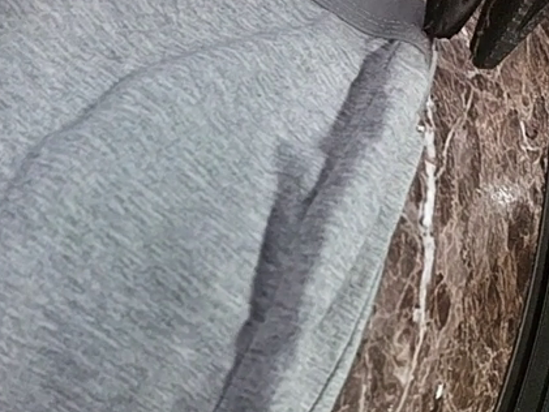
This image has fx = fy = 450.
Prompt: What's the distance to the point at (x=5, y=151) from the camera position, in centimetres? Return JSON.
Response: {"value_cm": 9}

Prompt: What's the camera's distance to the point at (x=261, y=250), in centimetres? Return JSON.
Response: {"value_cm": 12}

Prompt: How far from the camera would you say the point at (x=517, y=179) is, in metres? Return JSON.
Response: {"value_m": 0.19}

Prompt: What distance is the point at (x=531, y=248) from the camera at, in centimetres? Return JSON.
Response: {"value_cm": 19}

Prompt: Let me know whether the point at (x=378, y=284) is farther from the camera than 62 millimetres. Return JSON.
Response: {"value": true}

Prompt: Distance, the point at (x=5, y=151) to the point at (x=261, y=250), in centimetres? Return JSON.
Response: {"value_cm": 7}

